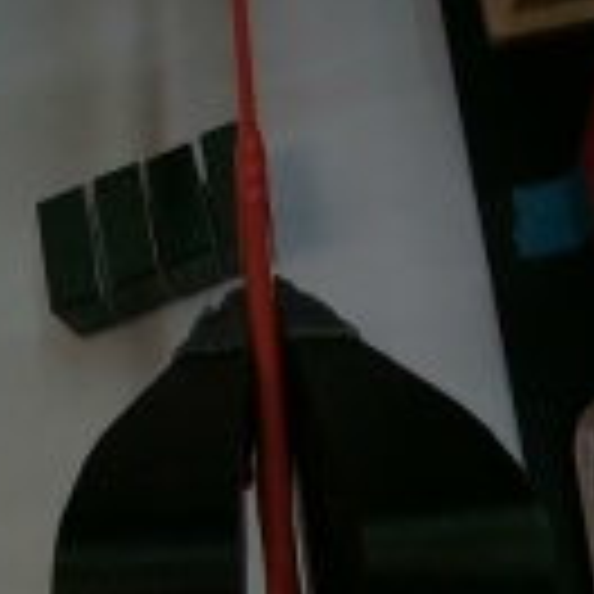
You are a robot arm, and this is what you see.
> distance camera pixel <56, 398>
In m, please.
0.305
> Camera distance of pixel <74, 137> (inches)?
13.1
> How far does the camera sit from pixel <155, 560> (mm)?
72
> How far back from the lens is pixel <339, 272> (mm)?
314
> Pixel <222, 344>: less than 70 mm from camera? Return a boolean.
false
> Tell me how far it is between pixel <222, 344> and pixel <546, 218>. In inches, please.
9.4
